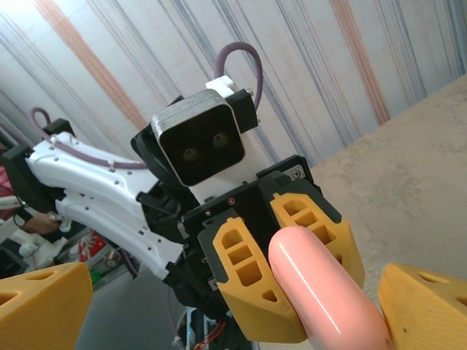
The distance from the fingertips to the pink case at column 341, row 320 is 3.6 centimetres.
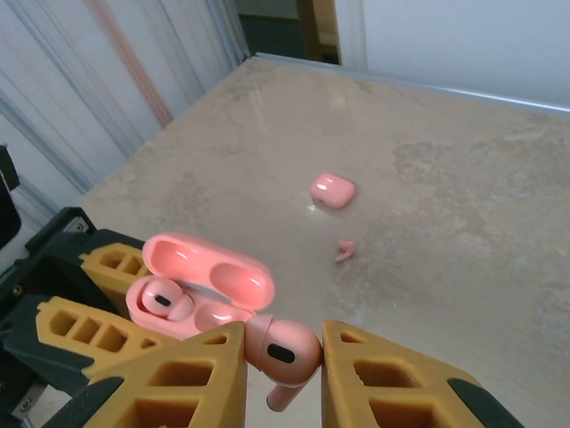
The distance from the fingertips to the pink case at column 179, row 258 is 7.8 centimetres.
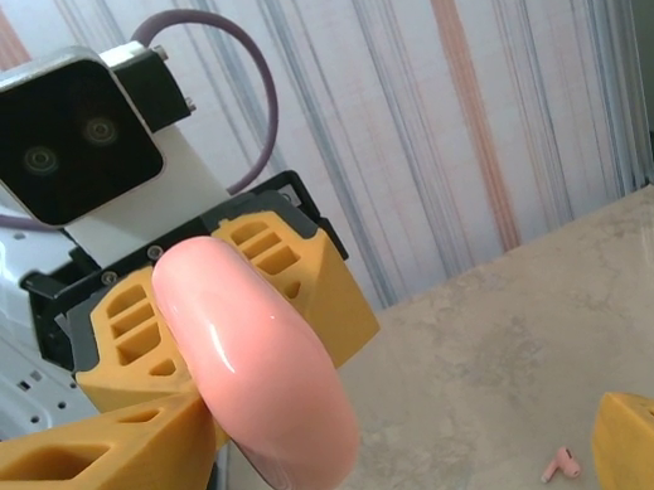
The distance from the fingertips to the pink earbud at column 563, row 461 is 36.0 centimetres.
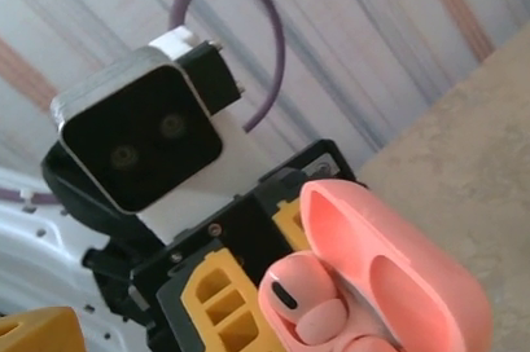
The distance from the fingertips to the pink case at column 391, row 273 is 1.7 centimetres.
